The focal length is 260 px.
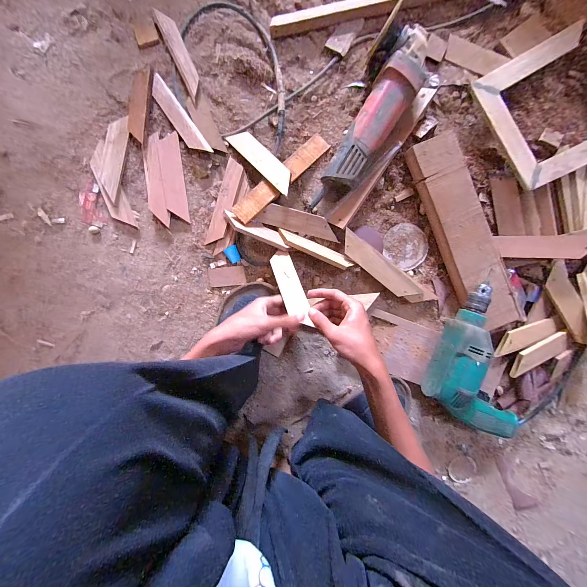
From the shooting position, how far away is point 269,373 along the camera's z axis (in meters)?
0.505

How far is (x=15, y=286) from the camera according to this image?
0.507 meters

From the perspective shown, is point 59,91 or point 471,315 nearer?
point 471,315

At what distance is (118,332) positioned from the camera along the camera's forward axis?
1.670 ft

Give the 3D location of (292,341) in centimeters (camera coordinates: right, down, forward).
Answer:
(-0.1, 9.2, 50.1)

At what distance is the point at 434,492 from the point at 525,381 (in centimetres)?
39.7

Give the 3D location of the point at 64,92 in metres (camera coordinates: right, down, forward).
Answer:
(-0.407, -0.357, 0.464)

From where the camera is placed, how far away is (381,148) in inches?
17.00

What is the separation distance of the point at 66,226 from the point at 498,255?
77.9cm

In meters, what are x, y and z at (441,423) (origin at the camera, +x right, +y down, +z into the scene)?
(0.282, 0.246, 0.496)

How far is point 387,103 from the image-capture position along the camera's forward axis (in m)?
0.411

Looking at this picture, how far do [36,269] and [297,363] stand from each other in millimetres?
533

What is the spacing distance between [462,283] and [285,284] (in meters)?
0.303

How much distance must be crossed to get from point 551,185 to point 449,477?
55.6 cm

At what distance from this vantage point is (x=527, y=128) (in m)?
0.452

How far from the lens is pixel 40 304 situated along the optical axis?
1.655ft

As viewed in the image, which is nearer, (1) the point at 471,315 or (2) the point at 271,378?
(1) the point at 471,315

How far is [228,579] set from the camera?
0.232 meters

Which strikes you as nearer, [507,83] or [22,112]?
[507,83]

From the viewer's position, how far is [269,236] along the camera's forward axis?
1.475 feet

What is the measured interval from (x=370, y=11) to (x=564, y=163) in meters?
0.401
